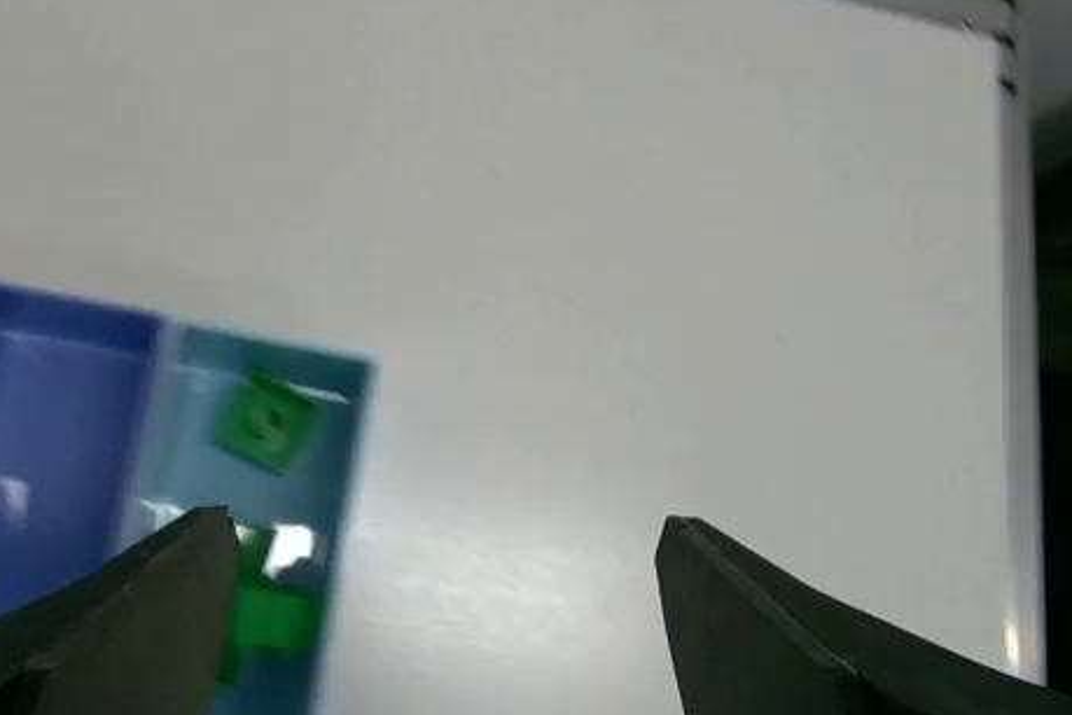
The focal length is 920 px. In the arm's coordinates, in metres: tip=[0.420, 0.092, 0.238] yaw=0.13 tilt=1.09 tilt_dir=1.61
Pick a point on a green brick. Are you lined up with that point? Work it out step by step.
Green brick: pixel (276, 615)
Going straight down, the gripper lands at: (347, 574)
Offset right in the picture ~ -0.024 m
Offset up in the picture ~ -0.014 m
Picture right, in the arm's axes = (cos(yaw), sin(yaw)) = (cos(0.13), sin(0.13)) = (0.992, 0.130)
Picture up, in the arm's axes = (-sin(yaw), cos(yaw)) = (-0.130, 0.992)
Move = offset right * picture right + offset up * picture up = -0.024 * (0.992, 0.130) + (-0.014) * (-0.130, 0.992) = (-0.022, -0.017) m
Goal = tip + move = (0.420, 0.092) + (-0.022, -0.017) = (0.398, 0.075) m
Distance to move = sqrt((-0.022)**2 + (-0.017)**2) = 0.028 m
Lined up (within 0.02 m)? 0.028 >= 0.02, so no
